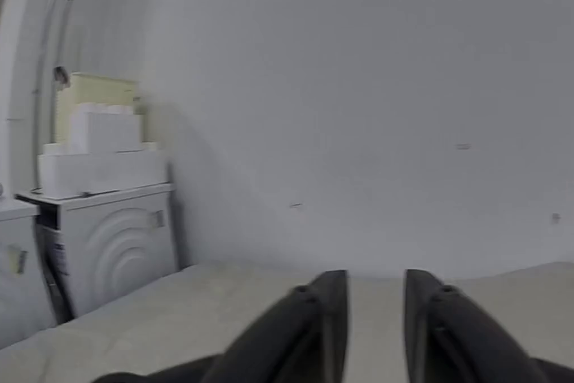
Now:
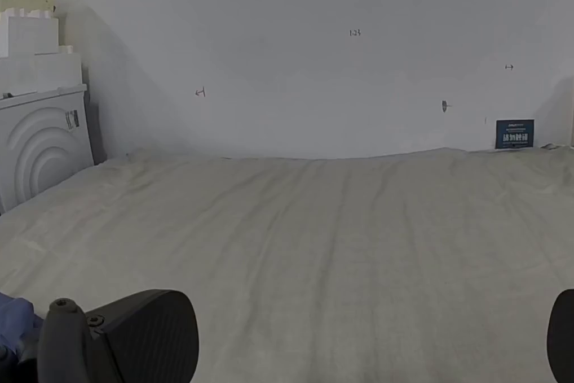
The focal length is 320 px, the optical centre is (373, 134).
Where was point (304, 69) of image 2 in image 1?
[409, 186]
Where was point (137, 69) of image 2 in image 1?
[226, 174]
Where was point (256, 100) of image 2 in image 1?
[357, 217]
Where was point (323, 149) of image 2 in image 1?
[428, 268]
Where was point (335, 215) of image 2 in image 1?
hidden
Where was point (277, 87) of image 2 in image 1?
[380, 204]
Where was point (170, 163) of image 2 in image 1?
[264, 279]
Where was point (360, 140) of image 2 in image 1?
[468, 259]
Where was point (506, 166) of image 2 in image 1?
out of view
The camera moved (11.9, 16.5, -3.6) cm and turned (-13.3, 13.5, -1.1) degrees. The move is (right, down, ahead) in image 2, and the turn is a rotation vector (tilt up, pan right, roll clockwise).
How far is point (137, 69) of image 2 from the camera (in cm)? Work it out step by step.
Same point in image 1: (226, 174)
Lens distortion: too large to triangulate
Estimated depth: about 114.2 cm
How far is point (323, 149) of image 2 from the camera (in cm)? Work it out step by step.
Same point in image 1: (428, 268)
Lens distortion: too large to triangulate
Estimated depth: about 122.6 cm
